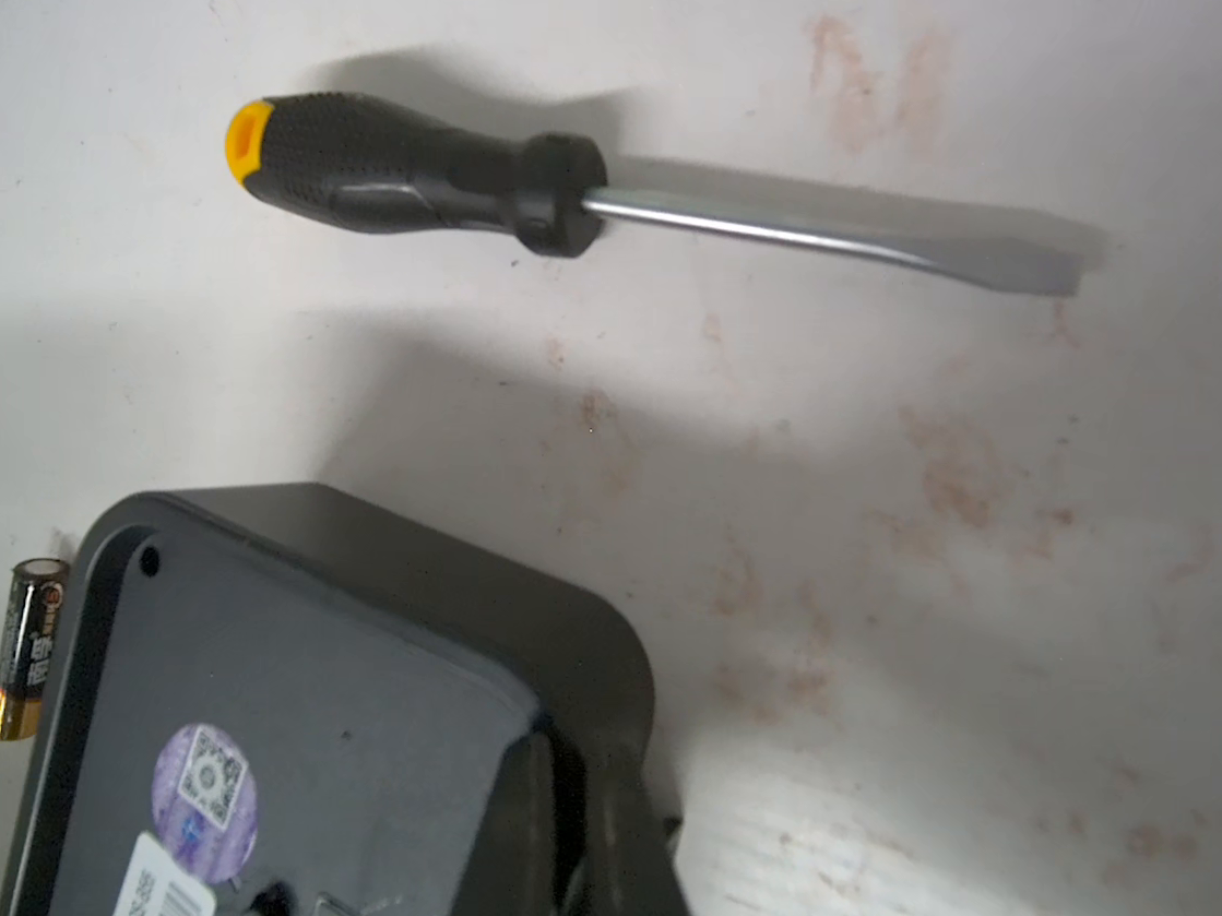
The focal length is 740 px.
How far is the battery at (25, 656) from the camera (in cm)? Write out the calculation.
Physical size ≈ 5.0 cm
Edge pixels: (11, 740), (42, 558)
Size in the image = √((42 - 11)² + (740 - 558)²) = 185 px
Distance from the camera = focal length · physical size / size in the image = 740 · 5.0 / 185 = 20.0 cm
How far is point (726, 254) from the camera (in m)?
0.124
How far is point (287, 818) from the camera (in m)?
0.107
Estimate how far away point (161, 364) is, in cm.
19.6
